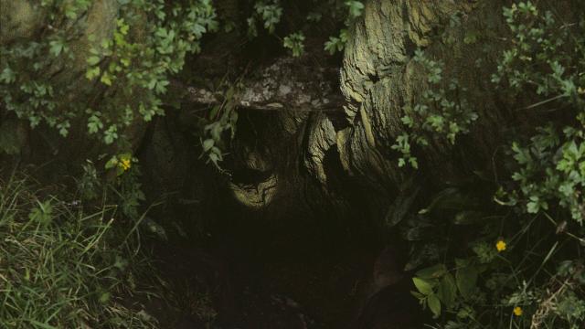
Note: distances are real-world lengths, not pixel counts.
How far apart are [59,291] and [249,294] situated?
6.55ft

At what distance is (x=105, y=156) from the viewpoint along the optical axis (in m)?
3.57

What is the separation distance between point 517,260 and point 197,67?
2.04m

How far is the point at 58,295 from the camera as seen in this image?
3.13 m

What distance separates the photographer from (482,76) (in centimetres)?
320

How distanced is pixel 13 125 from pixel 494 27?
2.32m

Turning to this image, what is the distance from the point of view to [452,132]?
3197mm

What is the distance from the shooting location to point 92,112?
319 cm

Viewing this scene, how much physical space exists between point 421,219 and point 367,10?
120 cm

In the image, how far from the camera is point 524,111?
3072 mm

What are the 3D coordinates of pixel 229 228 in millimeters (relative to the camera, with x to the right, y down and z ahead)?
(-535, 551, 5656)

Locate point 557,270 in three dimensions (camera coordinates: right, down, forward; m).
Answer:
(1.17, 0.47, 2.93)

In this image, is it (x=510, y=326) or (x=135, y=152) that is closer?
(x=510, y=326)

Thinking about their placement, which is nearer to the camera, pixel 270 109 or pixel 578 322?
pixel 578 322

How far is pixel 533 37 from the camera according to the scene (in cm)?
288

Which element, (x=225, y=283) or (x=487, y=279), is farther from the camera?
(x=225, y=283)

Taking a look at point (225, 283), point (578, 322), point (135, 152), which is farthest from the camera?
point (225, 283)

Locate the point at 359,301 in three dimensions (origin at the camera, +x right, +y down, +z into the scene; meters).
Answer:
(0.48, 0.97, 4.69)

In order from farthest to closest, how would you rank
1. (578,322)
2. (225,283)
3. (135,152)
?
(225,283)
(135,152)
(578,322)

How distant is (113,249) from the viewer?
3.50m

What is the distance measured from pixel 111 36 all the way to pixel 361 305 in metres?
2.52

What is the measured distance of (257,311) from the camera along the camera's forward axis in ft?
15.6

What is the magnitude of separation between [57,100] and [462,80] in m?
1.95
